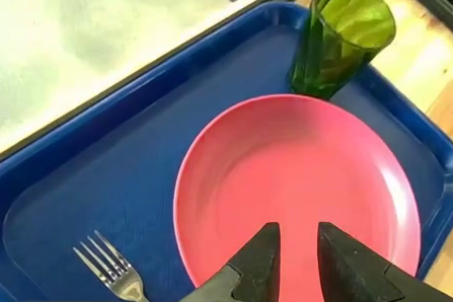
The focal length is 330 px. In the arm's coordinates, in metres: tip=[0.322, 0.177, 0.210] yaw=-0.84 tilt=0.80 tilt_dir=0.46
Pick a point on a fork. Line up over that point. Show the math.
Fork: at (120, 278)
Where the gripper would land: (221, 295)
Error right in the picture ≈ -0.088 m
Error up in the picture ≈ 0.011 m
Picture right, in the arm's axes = (cos(yaw), sin(yaw)) = (cos(-0.84), sin(-0.84)) = (0.667, -0.745)
Picture up, in the arm's axes = (-sin(yaw), cos(yaw)) = (0.745, 0.667)
Move = error right × picture right + error up × picture up = -0.088 × (0.667, -0.745) + 0.011 × (0.745, 0.667) = (-0.051, 0.073) m
New position = tip + move = (0.322, 0.177) + (-0.051, 0.073) = (0.271, 0.250) m
Distance to move = √((-0.051)² + 0.073²) = 0.089 m
Lined up already (within 0.02 m)? 0.089 ≥ 0.02, so no
